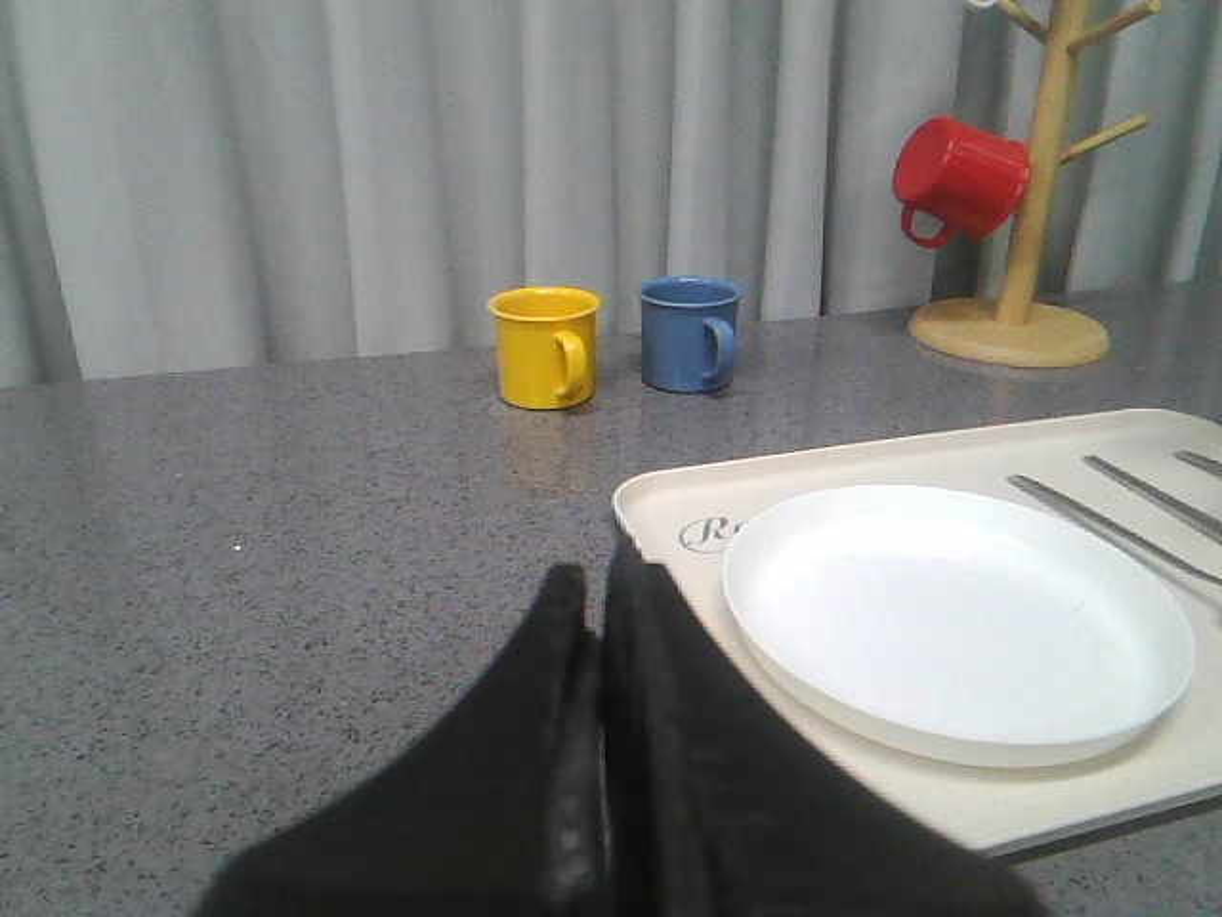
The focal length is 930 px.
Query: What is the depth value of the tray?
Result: 502 mm
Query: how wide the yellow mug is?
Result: 67 mm
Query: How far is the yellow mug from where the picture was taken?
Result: 617 mm
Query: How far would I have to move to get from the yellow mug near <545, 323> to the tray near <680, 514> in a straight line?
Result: 181 mm
